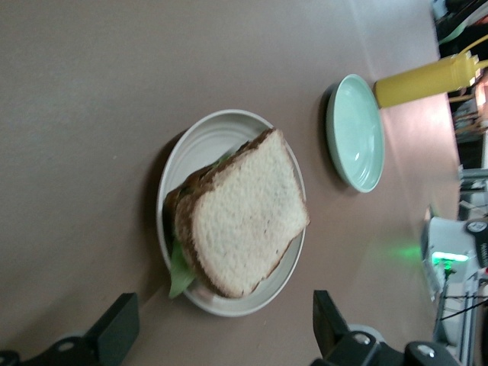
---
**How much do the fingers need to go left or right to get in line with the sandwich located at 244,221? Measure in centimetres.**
0.9 cm right

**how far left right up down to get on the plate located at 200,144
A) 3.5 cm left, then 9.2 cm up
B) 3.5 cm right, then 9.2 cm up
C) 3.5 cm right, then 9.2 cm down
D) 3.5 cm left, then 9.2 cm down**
A

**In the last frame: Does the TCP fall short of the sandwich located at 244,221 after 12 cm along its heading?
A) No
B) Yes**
A

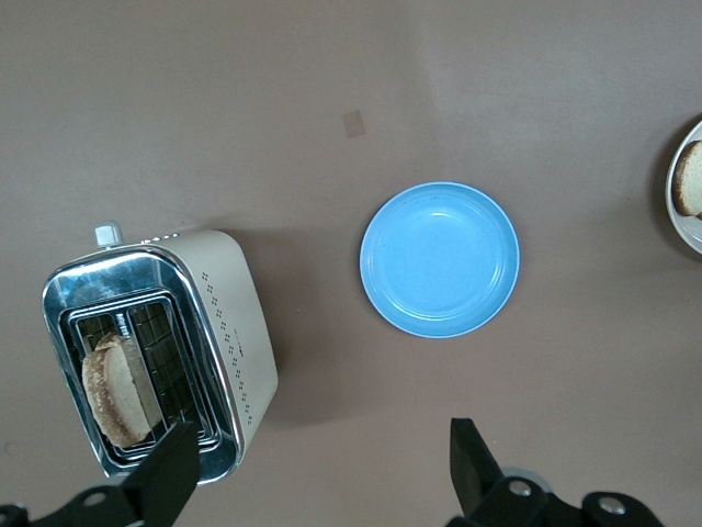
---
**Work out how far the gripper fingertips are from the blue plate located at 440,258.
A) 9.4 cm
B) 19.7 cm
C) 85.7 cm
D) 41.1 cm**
D

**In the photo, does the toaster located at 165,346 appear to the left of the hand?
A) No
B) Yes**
B

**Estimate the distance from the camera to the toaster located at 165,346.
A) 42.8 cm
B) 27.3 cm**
A

